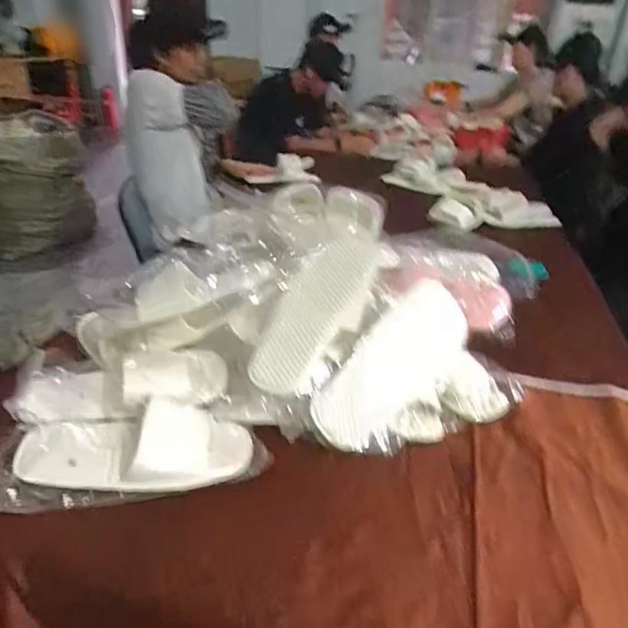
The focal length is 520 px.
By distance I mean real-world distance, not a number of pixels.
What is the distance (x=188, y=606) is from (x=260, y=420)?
9.22 inches

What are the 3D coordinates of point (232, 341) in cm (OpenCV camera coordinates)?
(-11.3, 3.9, 71.4)

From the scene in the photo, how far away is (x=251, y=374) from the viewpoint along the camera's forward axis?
0.683 metres

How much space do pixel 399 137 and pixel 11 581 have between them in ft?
8.646

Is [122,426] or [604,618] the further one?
[122,426]

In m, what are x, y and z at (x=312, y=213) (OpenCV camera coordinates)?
(-0.003, -0.179, 0.918)

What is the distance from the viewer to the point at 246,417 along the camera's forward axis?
70.1 cm

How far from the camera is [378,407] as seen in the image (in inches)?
26.03

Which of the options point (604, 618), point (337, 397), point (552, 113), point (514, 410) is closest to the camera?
point (604, 618)

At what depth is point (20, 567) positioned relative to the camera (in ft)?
1.751

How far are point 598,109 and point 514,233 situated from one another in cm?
57.2

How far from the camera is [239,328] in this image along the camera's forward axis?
71.6cm

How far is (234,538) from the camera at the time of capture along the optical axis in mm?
561

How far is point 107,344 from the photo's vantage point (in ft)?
2.552

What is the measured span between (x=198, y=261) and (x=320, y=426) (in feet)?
1.063

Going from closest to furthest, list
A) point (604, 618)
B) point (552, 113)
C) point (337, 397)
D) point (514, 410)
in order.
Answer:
point (604, 618) → point (337, 397) → point (514, 410) → point (552, 113)

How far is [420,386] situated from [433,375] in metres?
0.025

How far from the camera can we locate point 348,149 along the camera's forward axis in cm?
245.0

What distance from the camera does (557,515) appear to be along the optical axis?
0.619 m

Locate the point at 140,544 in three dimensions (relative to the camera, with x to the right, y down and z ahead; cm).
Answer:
(-18.7, 24.9, 55.7)

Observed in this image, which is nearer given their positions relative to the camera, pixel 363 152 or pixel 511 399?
pixel 511 399

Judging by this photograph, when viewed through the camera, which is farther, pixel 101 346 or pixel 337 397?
pixel 101 346

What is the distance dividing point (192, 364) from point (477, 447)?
404mm
